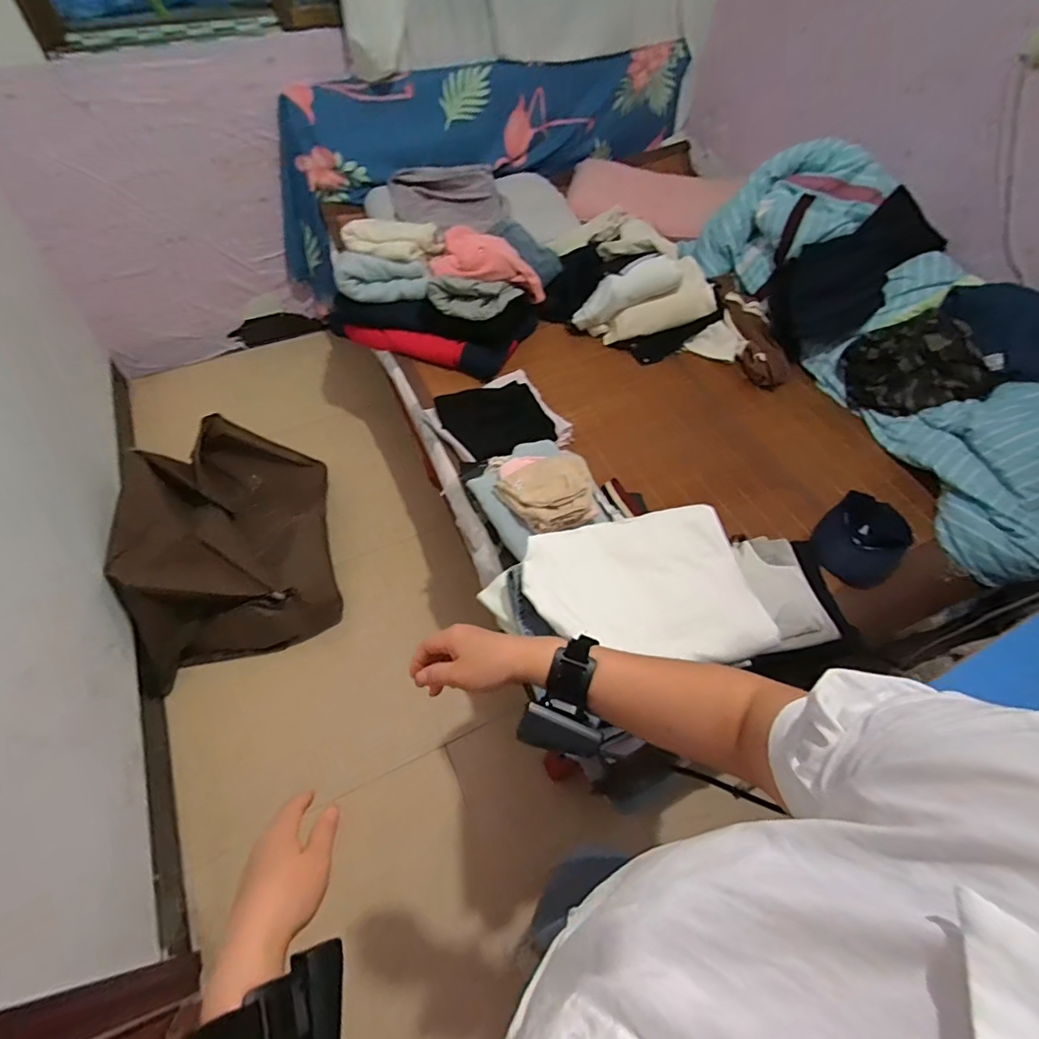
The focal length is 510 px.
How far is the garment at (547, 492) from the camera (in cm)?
92.2
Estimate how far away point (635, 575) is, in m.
0.660
